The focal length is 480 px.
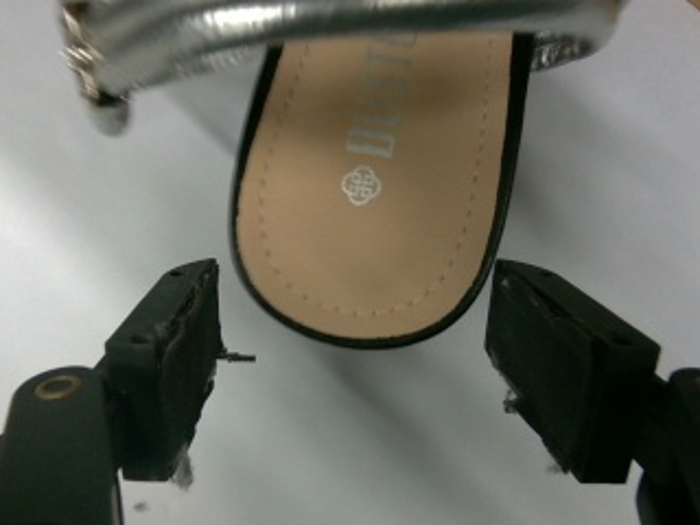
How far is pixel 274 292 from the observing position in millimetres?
101

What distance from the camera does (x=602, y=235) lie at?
0.142 metres

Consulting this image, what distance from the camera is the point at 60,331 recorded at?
5.39 inches

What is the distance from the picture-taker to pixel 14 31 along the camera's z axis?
138mm

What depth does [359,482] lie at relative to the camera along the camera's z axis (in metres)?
0.139

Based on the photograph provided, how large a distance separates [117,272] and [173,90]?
0.189ft

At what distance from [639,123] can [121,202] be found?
0.154 meters

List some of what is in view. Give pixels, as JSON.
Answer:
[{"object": "silver strap", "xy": [320, 33]}]

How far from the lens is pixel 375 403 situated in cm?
14.0

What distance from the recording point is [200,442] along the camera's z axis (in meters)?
0.138

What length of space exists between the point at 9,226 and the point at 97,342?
0.045 metres

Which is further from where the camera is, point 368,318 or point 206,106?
point 206,106

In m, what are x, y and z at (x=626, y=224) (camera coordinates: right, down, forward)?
(0.079, -0.011, 0.143)

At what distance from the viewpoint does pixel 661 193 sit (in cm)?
14.3

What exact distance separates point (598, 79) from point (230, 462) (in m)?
0.155

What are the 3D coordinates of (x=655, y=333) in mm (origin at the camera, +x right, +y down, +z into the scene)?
(87, 20, 142)

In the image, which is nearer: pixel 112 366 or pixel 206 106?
pixel 112 366
